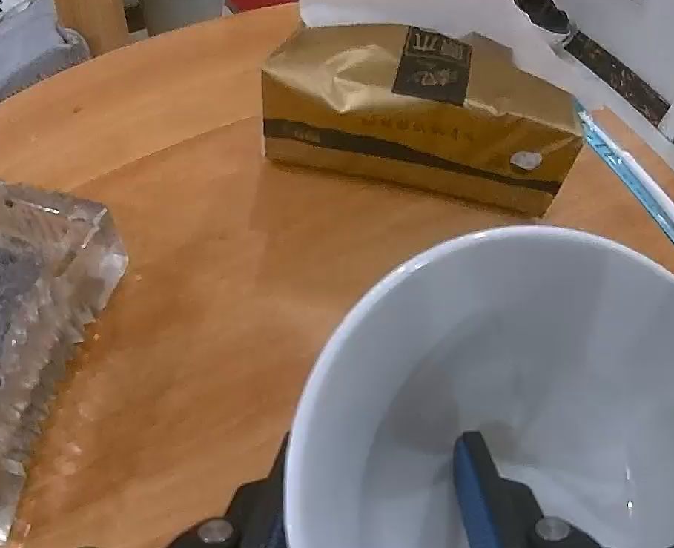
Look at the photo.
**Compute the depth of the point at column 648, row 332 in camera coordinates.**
10.5 cm

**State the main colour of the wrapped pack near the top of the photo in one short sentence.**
The pack is mostly gold.

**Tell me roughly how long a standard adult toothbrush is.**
About 19 centimetres

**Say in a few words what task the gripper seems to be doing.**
Gripping a bowl by its rim

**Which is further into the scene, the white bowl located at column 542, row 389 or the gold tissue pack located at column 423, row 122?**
the gold tissue pack

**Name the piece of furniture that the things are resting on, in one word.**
Table

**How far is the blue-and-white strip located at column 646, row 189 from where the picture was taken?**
26.1 cm

